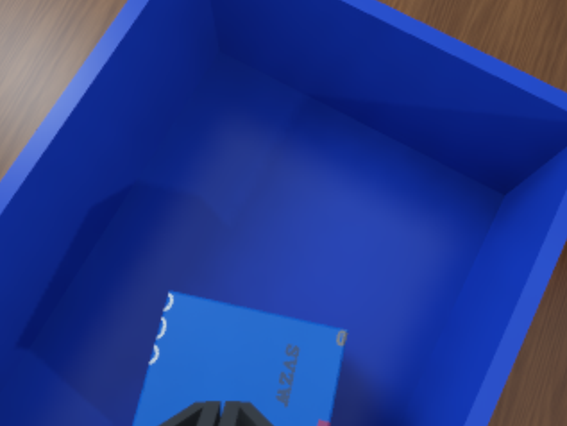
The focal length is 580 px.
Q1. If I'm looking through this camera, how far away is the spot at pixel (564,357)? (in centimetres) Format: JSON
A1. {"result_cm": 24.3}

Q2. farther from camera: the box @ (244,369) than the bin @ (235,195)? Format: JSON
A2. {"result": false}

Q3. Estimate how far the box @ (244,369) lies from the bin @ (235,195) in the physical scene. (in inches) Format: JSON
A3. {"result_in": 3.8}

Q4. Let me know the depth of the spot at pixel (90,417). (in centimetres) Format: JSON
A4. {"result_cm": 23.2}

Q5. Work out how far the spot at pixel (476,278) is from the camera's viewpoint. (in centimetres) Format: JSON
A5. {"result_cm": 23.2}

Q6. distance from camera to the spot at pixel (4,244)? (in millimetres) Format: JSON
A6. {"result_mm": 185}

